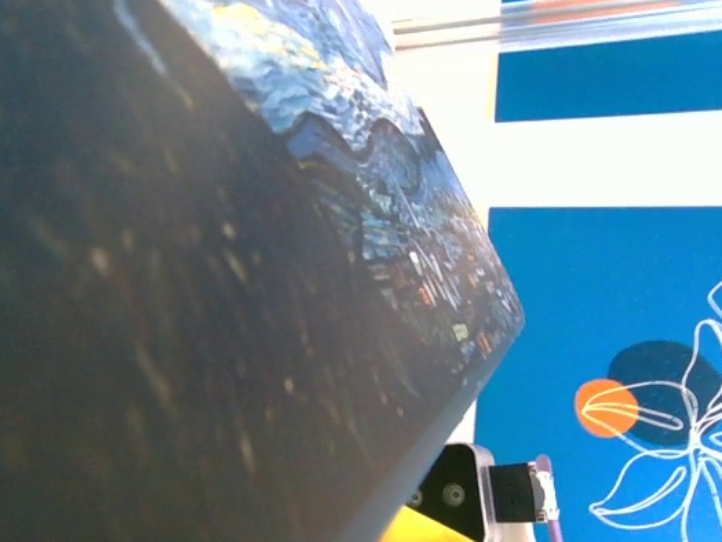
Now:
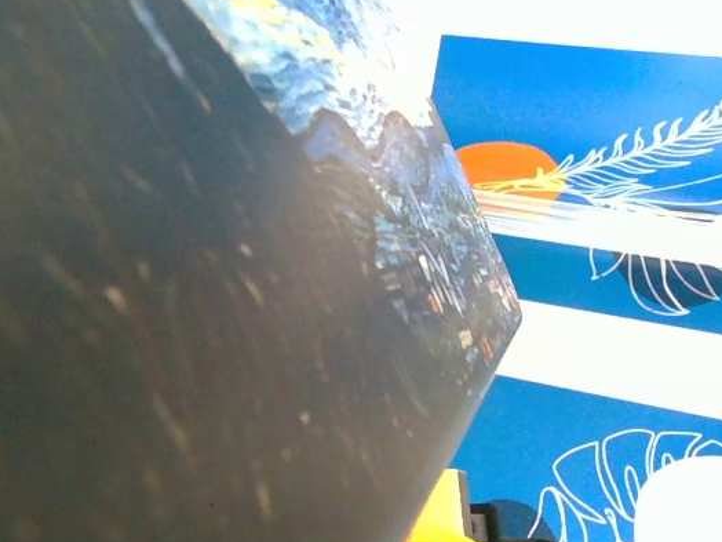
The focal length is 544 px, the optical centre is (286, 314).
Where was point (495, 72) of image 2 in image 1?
out of view
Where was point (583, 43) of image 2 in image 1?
out of view
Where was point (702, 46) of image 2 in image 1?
out of view
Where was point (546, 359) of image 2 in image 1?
[688, 178]
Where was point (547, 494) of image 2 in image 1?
[704, 328]
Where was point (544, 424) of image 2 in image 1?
[693, 252]
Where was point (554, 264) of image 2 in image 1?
[690, 61]
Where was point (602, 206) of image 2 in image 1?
out of view
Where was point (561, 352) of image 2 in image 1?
[708, 166]
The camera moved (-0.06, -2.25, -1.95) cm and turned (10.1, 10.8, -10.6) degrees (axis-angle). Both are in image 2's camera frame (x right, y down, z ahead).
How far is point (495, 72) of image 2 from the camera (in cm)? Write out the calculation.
In image 1: out of view, so can't triangulate
Depth ~ 57.3 cm
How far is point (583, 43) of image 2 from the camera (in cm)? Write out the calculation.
In image 1: out of view, so can't triangulate
Depth ~ 51.8 cm
